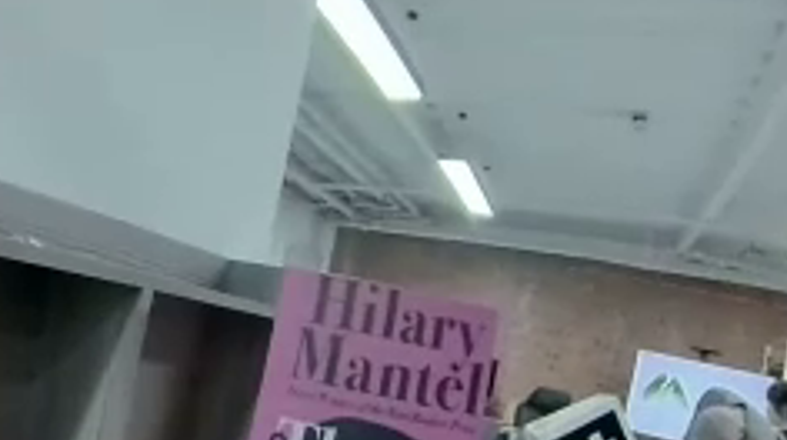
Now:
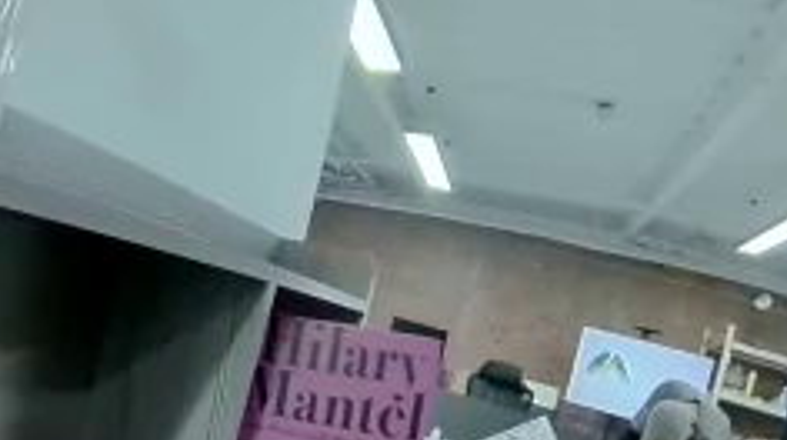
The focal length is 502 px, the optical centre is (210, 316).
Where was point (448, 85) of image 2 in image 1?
[480, 109]
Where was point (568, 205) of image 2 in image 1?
[615, 224]
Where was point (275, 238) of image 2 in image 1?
[223, 260]
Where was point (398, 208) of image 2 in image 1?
[443, 236]
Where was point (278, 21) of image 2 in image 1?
[210, 67]
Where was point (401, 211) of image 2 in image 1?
[447, 239]
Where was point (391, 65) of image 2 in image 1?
[412, 92]
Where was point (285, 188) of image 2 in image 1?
[244, 215]
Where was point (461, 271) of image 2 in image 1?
[512, 298]
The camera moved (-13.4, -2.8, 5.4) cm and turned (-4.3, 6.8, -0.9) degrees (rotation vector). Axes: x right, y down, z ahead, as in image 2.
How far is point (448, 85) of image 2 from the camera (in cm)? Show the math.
Same point in image 1: (480, 109)
Lens distortion: too large to triangulate
Estimated depth ~ 289.1 cm
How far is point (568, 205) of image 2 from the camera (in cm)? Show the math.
Same point in image 1: (615, 224)
Lens distortion: too large to triangulate
Estimated depth ~ 380.9 cm
